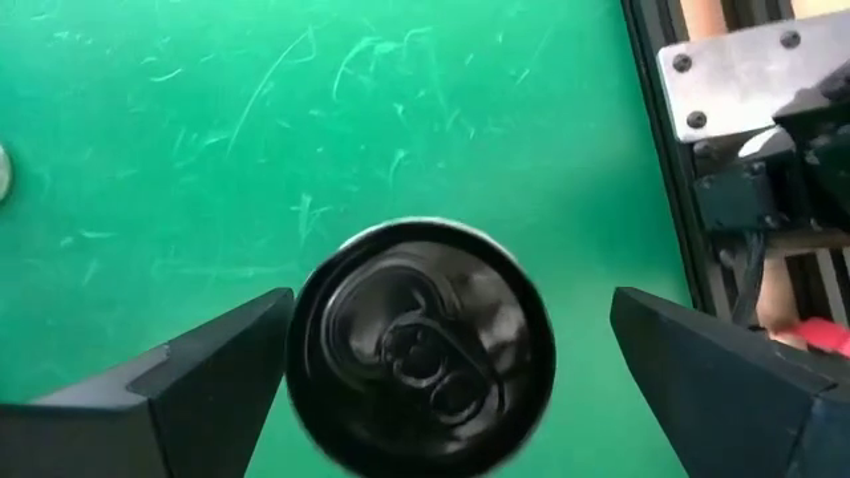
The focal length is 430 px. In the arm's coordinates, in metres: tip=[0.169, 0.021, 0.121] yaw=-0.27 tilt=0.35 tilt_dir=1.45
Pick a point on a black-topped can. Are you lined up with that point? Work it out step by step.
Black-topped can: at (424, 348)
Where the gripper would land: (466, 313)
Error right in the image ≈ -0.010 m
Error up in the image ≈ -0.003 m
Image right, in the arm's axes = (cos(yaw), sin(yaw)) = (cos(-0.27), sin(-0.27)) = (0.964, -0.267)
Image up, in the arm's axes = (-sin(yaw), cos(yaw)) = (0.267, 0.964)
Move = error right × image right + error up × image up = -0.010 × (0.964, -0.267) + (-0.003) × (0.267, 0.964) = (-0.010, 0.000) m
Goal = tip + move = (0.169, 0.021) + (-0.010, 0.000) = (0.159, 0.021) m
Distance to move = √((-0.010)² + 0.000²) = 0.010 m
Lined up (within 0.02 m)? 0.010 < 0.02, so yes
